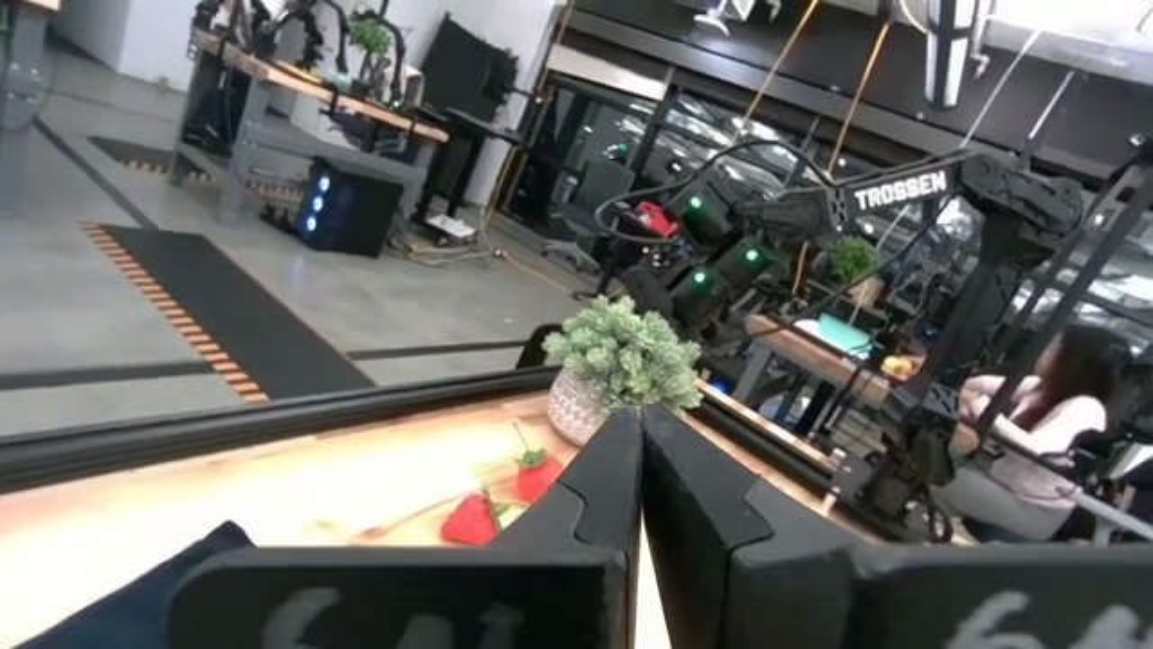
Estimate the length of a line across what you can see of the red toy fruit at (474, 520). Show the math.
True size ≈ 3.2 cm
Opposite edges: (445, 520), (496, 520)
Size in the image = 496 − 445 = 51 px
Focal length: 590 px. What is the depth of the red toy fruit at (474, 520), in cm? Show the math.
Distance from the camera = focal length × true size / size in the image = 590 × 3.2 / 51 = 37.0 cm
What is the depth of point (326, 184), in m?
3.045
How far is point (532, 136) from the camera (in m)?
5.060
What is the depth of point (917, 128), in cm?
415.6
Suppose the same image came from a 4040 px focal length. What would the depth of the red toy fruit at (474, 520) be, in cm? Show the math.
Distance from the camera = focal length × true size / size in the image = 4040 × 3.2 / 51 = 253.5 cm
